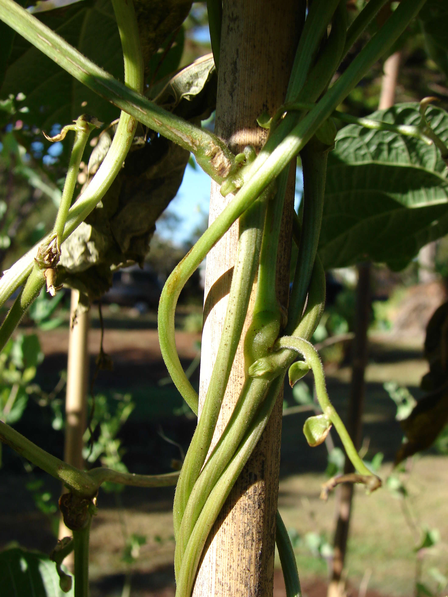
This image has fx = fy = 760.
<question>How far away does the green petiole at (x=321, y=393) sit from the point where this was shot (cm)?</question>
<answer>20.3 cm.</answer>
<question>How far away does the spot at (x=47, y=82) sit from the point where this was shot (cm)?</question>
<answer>35.5 cm.</answer>
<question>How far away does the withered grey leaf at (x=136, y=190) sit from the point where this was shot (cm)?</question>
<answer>28.2 cm.</answer>
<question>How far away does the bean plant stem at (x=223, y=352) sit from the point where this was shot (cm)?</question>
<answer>21.6 cm.</answer>
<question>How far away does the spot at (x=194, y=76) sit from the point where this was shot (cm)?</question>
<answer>26.6 cm.</answer>
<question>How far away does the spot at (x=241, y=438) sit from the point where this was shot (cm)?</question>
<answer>21.8 cm.</answer>
